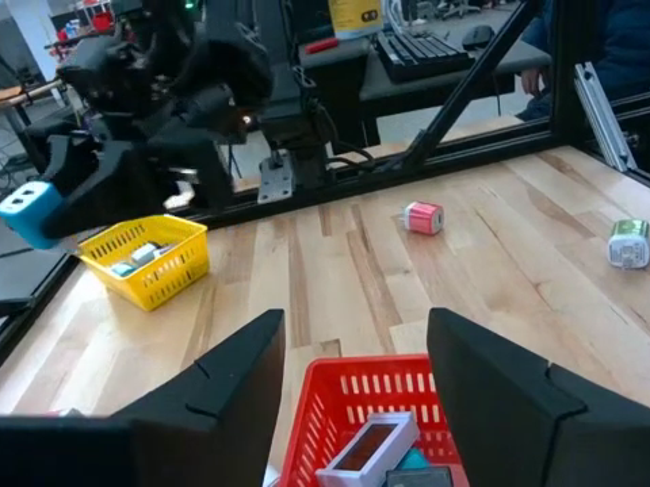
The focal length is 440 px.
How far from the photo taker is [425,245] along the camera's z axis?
47.0 cm

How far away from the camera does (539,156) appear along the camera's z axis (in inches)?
23.24

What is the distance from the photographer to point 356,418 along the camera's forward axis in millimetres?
289

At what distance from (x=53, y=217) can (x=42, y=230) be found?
11mm

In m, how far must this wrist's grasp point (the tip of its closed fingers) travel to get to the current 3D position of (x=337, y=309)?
0.304

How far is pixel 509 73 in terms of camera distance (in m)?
0.795

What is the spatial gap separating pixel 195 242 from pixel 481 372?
452 millimetres

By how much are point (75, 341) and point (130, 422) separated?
498 millimetres

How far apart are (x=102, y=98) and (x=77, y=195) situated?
7.3 centimetres

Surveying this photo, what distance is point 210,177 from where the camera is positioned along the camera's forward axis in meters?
0.297

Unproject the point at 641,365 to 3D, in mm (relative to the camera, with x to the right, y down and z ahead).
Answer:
(210, 82, 291)

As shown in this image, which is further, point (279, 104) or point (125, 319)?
point (279, 104)

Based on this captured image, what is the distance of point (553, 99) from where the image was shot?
1.896 ft

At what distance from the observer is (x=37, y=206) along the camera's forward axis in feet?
0.902

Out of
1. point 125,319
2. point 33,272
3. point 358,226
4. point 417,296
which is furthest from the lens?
point 33,272

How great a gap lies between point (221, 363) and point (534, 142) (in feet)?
2.054

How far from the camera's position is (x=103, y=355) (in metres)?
0.429

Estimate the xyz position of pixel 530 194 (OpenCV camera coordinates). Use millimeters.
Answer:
(238, -57, 510)

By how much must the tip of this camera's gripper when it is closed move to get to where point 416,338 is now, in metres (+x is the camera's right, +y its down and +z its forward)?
(0.065, 0.058, 0.247)

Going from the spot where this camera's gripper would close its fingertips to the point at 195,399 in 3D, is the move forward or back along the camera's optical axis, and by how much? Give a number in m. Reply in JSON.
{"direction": "back", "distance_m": 0.048}

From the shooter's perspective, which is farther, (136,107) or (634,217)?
(634,217)

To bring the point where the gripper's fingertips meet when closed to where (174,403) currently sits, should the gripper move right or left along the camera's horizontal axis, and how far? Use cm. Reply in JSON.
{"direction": "left", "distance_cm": 3.0}

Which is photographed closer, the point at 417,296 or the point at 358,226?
the point at 417,296

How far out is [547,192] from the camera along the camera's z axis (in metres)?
0.505

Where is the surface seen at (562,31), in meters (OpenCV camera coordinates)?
(0.287, -0.256, 0.531)

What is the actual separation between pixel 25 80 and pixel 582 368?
5435mm

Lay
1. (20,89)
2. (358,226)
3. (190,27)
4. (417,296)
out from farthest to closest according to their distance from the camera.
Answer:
(20,89), (358,226), (417,296), (190,27)
